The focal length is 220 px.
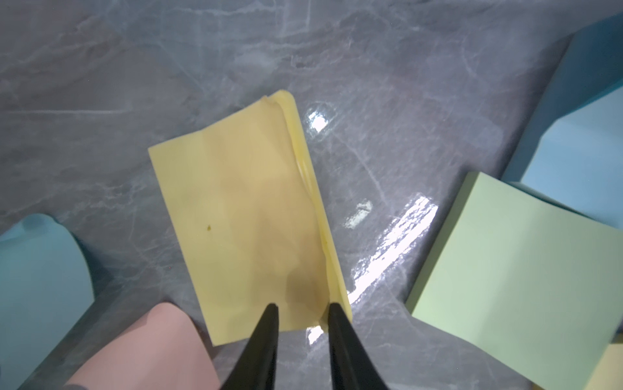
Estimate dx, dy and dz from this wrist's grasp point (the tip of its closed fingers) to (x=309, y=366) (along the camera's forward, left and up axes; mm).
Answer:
(33, -3, -45)

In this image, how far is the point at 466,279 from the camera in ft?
0.369

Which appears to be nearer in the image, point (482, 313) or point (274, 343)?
point (274, 343)

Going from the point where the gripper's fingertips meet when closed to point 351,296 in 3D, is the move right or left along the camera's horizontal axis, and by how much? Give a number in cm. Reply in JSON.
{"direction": "right", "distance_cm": 2.7}

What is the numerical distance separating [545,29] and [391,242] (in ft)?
0.415

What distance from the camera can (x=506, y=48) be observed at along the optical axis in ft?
0.362

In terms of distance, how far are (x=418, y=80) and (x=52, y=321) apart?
224mm

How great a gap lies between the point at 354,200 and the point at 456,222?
0.051m

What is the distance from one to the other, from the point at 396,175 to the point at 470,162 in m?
0.040

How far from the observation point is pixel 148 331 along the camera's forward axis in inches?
4.86

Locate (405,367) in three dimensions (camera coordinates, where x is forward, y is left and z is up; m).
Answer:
(0.127, -0.059, -0.096)

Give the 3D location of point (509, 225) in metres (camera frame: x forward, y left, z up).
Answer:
(0.110, -0.103, -0.016)

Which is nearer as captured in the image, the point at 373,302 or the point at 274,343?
the point at 274,343

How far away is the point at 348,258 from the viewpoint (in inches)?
4.79

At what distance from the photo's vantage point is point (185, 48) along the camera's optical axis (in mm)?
112

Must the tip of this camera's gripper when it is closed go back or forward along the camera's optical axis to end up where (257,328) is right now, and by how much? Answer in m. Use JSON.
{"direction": "back", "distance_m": 0.019}

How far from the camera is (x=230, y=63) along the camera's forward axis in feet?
0.370

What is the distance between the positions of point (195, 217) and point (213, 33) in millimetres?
90

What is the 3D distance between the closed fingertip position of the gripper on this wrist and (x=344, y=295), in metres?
0.028

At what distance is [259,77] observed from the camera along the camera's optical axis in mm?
113

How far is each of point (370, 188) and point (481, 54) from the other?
0.084 m

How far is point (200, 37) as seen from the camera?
11.2 centimetres

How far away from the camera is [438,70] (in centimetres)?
11.2

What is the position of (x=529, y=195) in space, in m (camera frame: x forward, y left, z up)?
(0.109, -0.113, -0.002)
